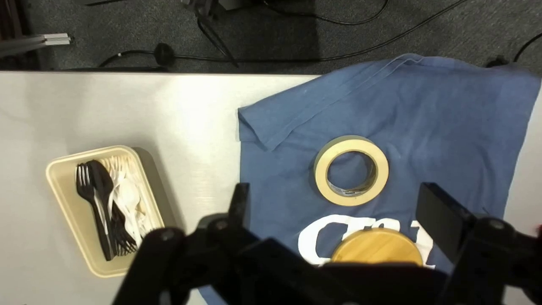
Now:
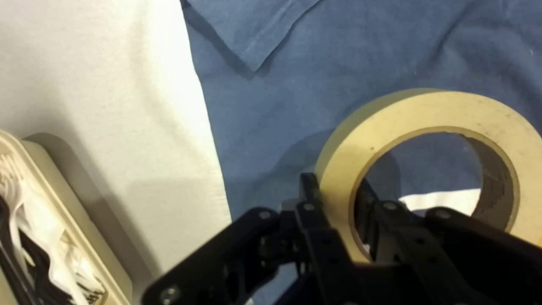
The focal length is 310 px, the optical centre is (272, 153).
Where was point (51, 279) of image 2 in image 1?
[126, 229]
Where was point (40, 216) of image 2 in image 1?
[127, 192]
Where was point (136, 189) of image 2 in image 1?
[184, 185]
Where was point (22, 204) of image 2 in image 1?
[119, 185]
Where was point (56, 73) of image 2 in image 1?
[155, 117]
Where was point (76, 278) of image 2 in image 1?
[140, 230]
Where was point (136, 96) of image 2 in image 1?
[196, 136]
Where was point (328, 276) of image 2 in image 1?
on the gripper
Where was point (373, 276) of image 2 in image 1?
on the gripper
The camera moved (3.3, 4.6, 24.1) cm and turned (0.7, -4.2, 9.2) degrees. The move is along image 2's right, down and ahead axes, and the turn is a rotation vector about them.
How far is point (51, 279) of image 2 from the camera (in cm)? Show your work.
In image 1: (126, 229)
Lens distortion: small
With the camera's turn undone = (126, 229) rotated by (-0.7, 4.2, -9.2) degrees = (166, 251)
Shift in x = 166 - 51 = 115 px
Pixels from centre = 166 - 272 = -106 px
Depth = (focal length × move right - pixels from centre × move ahead) / shift = (310 × 3.3 - (-106) × 24.1) / 115 = (1023 - (-2554.6)) / 115 = 3577.6 / 115 = 31.1 cm
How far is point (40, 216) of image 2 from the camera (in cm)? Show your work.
In image 1: (127, 192)
Lens distortion: small
With the camera's turn undone = (127, 192) rotated by (-0.7, 4.2, -9.2) degrees = (162, 215)
Shift in x = 162 - 40 = 122 px
Pixels from centre = 162 - 272 = -110 px
Depth = (focal length × move right - pixels from centre × move ahead) / shift = (310 × 3.3 - (-110) × 24.1) / 122 = (1023 - (-2651)) / 122 = 3674 / 122 = 30.1 cm
